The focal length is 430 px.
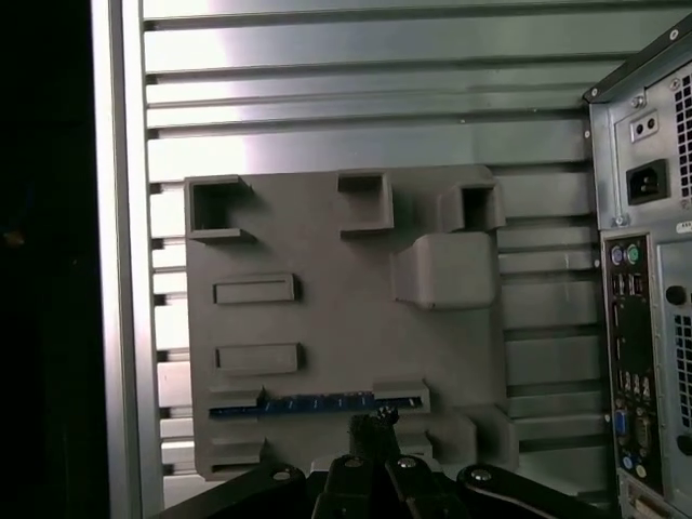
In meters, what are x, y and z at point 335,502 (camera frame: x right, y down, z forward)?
(-0.002, 0.048, 0.086)

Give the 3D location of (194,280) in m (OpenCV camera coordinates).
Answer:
(-0.104, 0.010, 0.296)

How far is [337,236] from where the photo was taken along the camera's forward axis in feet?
0.974

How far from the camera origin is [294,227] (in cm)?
29.7

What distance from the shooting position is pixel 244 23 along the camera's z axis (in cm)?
30.9

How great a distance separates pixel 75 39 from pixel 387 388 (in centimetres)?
131.3

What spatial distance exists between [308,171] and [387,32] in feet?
0.386

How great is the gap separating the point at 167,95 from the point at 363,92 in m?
0.142

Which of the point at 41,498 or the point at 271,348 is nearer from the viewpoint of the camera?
the point at 271,348

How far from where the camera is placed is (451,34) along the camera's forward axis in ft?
1.019

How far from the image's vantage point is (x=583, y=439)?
306 millimetres

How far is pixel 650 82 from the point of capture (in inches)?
10.32

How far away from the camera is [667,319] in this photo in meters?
0.239

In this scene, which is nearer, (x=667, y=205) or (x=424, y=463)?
(x=424, y=463)

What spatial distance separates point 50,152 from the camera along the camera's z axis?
1104 millimetres

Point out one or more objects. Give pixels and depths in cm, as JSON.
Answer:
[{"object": "grey holder", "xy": [324, 324], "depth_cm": 29.6}]

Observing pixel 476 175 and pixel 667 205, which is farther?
pixel 476 175

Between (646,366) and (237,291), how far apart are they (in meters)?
0.261
